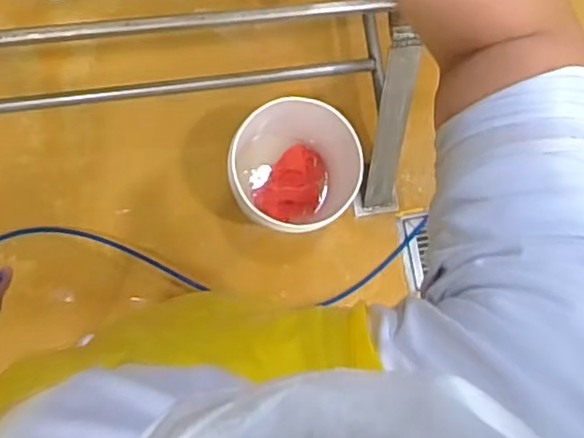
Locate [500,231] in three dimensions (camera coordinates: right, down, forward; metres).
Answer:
(0.104, 0.006, 0.308)

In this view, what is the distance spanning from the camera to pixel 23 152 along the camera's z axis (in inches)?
59.32

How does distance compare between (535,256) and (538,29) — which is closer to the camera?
(535,256)

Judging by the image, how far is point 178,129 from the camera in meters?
1.548

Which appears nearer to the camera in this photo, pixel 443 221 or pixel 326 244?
pixel 443 221

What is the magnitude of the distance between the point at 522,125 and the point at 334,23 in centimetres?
141.8

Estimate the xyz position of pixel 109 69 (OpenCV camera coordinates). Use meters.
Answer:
(-0.465, -0.381, 1.566)

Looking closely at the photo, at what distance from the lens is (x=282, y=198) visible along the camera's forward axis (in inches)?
59.26

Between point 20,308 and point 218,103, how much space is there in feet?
2.225

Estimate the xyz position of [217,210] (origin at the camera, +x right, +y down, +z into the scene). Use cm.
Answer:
(-18.8, -2.3, 155.0)

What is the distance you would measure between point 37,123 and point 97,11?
0.344 meters

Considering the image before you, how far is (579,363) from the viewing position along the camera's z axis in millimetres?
252

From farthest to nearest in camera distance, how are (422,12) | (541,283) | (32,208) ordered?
(32,208)
(422,12)
(541,283)

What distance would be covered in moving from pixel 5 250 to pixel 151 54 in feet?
1.993

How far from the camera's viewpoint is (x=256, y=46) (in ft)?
5.473

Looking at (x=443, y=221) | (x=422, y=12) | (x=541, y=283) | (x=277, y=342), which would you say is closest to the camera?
(x=541, y=283)

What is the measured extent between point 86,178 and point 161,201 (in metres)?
0.192

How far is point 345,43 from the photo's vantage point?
1679 mm

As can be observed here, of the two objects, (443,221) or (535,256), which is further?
(443,221)

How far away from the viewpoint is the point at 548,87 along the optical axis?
13.38 inches

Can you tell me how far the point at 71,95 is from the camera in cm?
156.4

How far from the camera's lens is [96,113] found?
153.1cm

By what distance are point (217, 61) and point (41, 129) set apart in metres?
0.487
